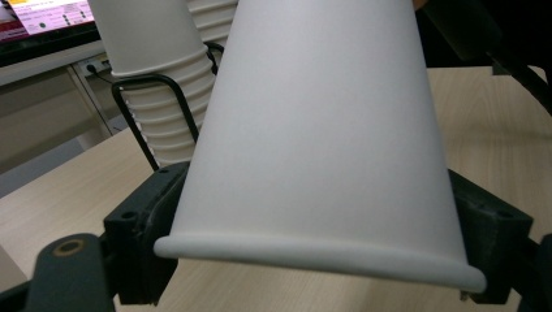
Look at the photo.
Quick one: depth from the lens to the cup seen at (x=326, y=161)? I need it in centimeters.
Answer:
~5.6 cm.
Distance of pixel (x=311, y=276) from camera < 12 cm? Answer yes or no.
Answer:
No.
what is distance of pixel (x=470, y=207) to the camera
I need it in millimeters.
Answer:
~68 mm.
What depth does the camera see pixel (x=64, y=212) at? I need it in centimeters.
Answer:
~32.6 cm.
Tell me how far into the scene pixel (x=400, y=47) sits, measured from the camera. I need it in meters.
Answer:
~0.070 m.
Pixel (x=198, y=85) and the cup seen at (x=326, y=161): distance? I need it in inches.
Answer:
~8.5 in.
